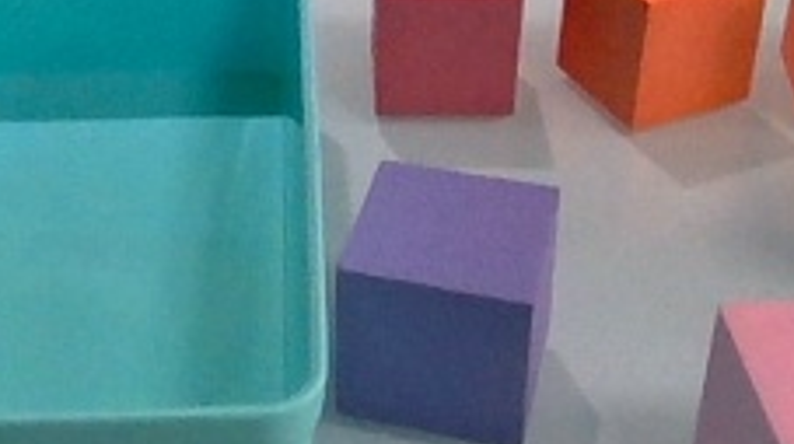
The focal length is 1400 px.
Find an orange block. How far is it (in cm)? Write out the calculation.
Pixel: (659, 1)
Endpoints: (565, 14), (756, 35)
Size in the image = sqrt((756 - 565)^2 + (35 - 14)^2) = 192 px
True size ≈ 7.7 cm
Depth = focal length * true size / size in the image = 1400 * 7.7 / 192 = 56.1 cm
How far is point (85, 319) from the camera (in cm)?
48.3
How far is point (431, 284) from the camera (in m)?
0.400
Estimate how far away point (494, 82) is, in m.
0.577
